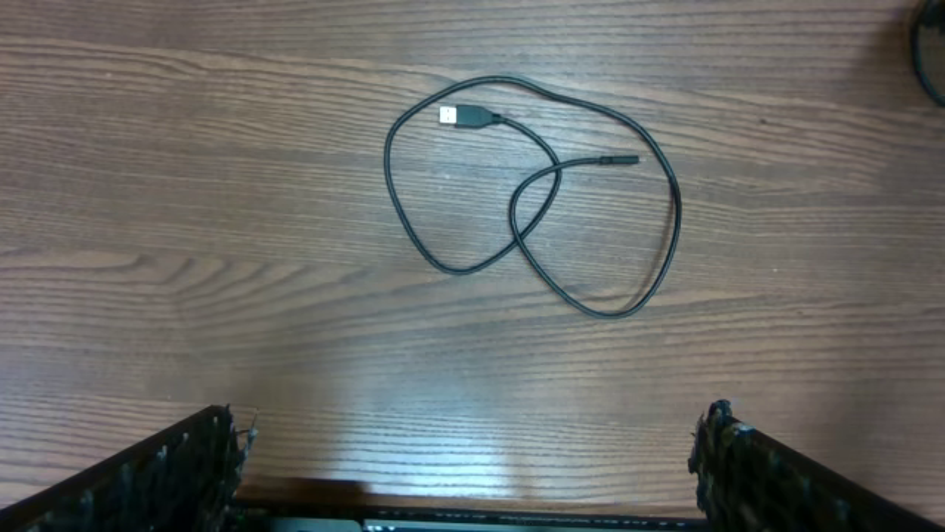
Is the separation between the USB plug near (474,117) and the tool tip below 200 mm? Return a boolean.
false
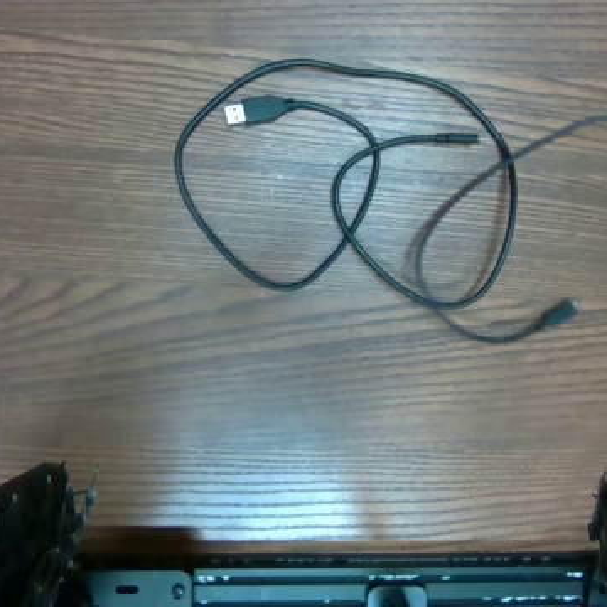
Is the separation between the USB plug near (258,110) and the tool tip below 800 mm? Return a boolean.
true
